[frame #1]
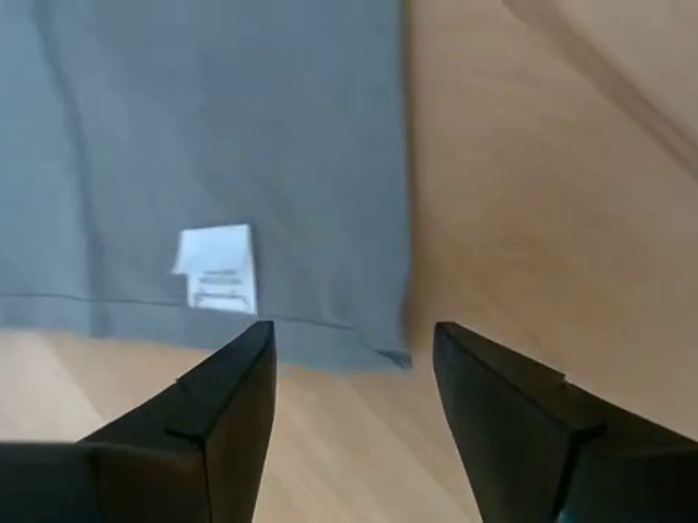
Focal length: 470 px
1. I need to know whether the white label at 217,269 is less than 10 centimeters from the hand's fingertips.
Yes
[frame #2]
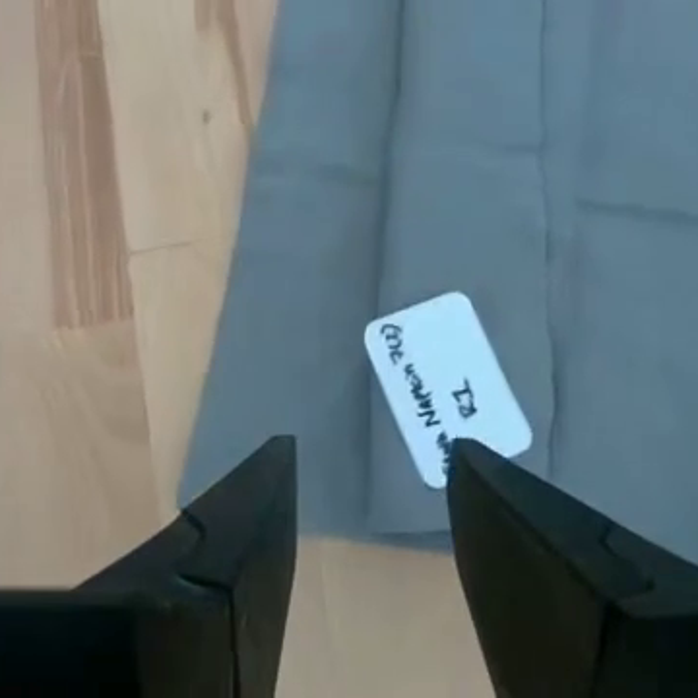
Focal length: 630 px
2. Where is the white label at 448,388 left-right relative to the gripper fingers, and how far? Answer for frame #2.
2.9 centimeters to the right
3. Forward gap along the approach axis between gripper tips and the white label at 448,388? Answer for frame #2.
8.2 centimeters
